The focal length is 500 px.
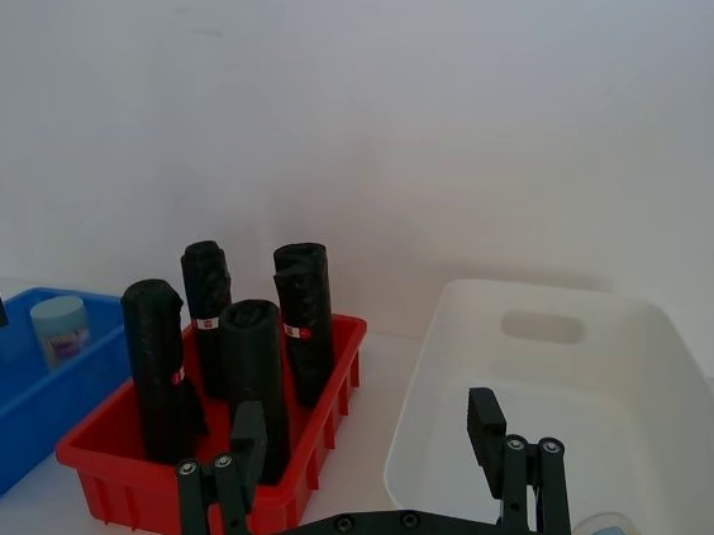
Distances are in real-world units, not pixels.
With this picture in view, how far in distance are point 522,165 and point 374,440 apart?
1.003 feet

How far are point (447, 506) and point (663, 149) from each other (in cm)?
37.3

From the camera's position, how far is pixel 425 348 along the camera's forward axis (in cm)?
39.0

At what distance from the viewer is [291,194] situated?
1.933ft

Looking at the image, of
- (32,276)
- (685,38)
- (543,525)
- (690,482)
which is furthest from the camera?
(32,276)

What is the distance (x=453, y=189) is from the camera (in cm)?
53.2

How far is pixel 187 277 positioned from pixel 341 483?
0.736 feet

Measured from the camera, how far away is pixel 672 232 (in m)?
0.486

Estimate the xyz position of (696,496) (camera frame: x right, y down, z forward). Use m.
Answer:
(0.225, 0.152, 0.332)

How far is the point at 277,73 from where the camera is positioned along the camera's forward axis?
0.537 m

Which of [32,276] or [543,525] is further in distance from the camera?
[32,276]

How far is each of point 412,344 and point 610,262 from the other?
0.237 m

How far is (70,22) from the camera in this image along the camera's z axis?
1.894 ft

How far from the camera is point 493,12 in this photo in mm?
456

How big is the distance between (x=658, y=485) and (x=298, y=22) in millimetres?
530

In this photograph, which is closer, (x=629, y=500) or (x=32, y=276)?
(x=629, y=500)

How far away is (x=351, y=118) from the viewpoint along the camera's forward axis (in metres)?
0.533

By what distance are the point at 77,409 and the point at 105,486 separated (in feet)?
0.439

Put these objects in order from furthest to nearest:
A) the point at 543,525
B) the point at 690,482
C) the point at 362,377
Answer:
the point at 362,377 > the point at 690,482 > the point at 543,525

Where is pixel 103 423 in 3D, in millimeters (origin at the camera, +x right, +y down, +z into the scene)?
(-197, 121, 386)

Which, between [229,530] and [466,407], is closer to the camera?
[229,530]

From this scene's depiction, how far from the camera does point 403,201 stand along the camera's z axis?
0.554 metres

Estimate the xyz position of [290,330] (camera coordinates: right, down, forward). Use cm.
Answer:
(-6.0, 5.8, 45.6)
